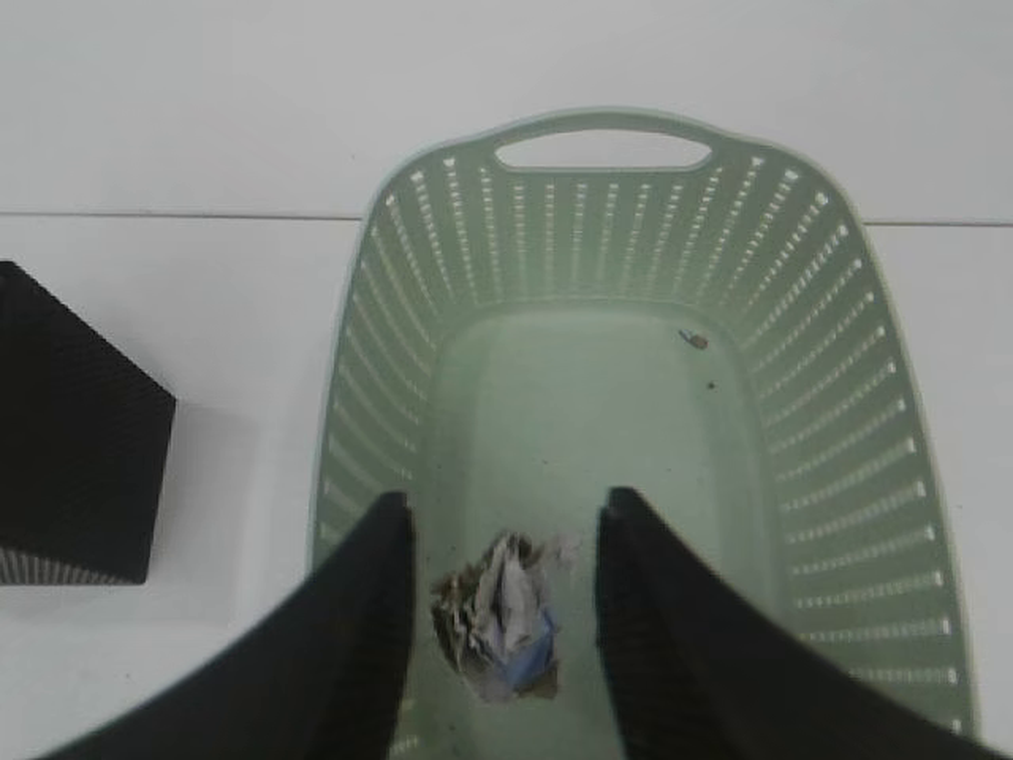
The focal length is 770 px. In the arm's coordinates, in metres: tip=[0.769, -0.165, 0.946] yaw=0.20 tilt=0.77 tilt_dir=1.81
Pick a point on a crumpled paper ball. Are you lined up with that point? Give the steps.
Crumpled paper ball: pixel (499, 634)
Spot straight below the gripper: (513, 575)
Offset right in the image ≈ -0.005 m
Offset up in the image ≈ -0.018 m
Image right, in the arm's axes = (cos(yaw), sin(yaw)) = (cos(0.20), sin(0.20)) = (0.980, 0.199)
Image up, in the arm's axes = (-sin(yaw), cos(yaw)) = (-0.199, 0.980)
Move = offset right * image right + offset up * image up = -0.005 * (0.980, 0.199) + (-0.018) * (-0.199, 0.980) = (-0.001, -0.019) m
Target = tip + move = (0.769, -0.165) + (-0.001, -0.019) = (0.768, -0.184) m
Distance to move = sqrt((-0.001)^2 + (-0.019)^2) = 0.019 m
Lined up (within 0.02 m)? 0.019 < 0.02, so yes
